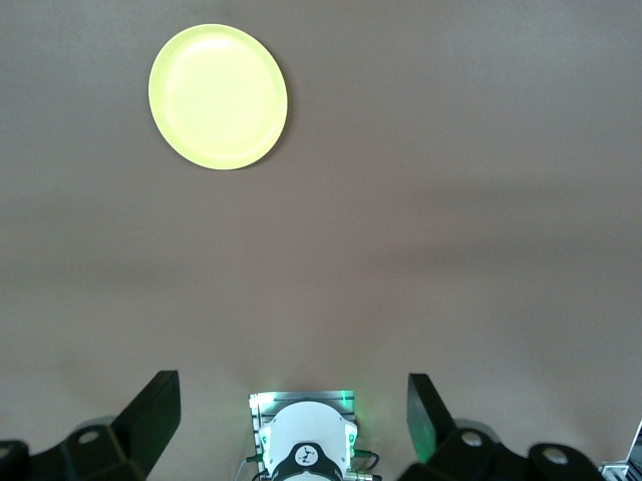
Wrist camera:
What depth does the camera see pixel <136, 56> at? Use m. 0.515 m.
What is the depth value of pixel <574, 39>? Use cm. 51.6 cm.
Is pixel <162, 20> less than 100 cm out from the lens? Yes.
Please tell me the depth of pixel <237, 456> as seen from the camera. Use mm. 778 mm.
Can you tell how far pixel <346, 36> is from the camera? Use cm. 51.0 cm.
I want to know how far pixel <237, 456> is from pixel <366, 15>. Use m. 0.812 m.
